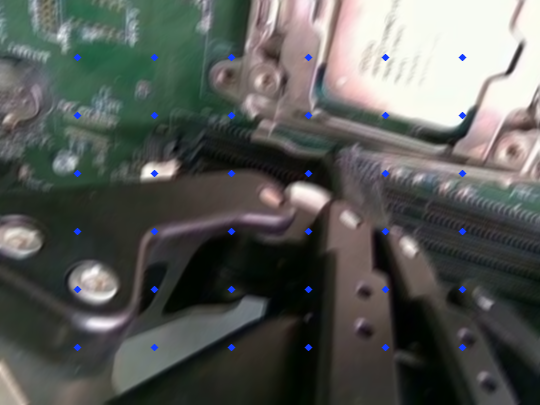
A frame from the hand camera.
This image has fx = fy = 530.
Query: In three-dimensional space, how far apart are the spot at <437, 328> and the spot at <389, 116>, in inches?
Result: about 2.7 inches
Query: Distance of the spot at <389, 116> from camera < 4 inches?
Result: no
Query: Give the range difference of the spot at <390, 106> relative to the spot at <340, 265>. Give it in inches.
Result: about 1.6 inches
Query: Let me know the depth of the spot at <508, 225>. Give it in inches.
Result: about 6.1 inches
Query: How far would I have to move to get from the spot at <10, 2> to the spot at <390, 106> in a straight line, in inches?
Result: about 4.5 inches
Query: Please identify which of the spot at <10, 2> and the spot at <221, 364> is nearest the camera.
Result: the spot at <221, 364>
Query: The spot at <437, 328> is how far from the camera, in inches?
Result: about 3.7 inches
